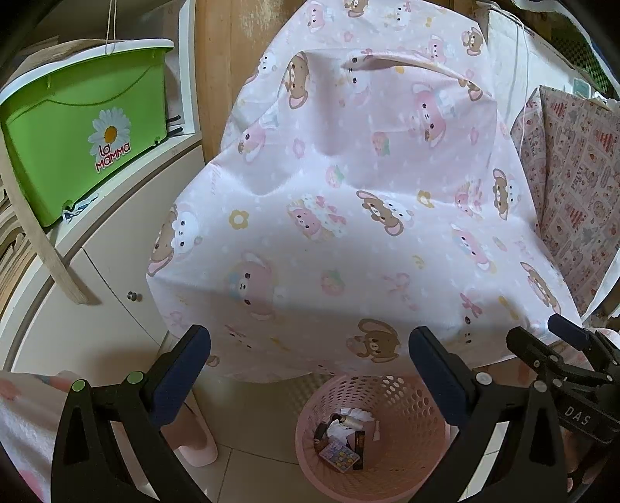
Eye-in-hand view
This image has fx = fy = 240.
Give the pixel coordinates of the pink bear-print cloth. (x=349, y=213)
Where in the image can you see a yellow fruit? I can't see the yellow fruit here.
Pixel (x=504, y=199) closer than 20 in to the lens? Yep.
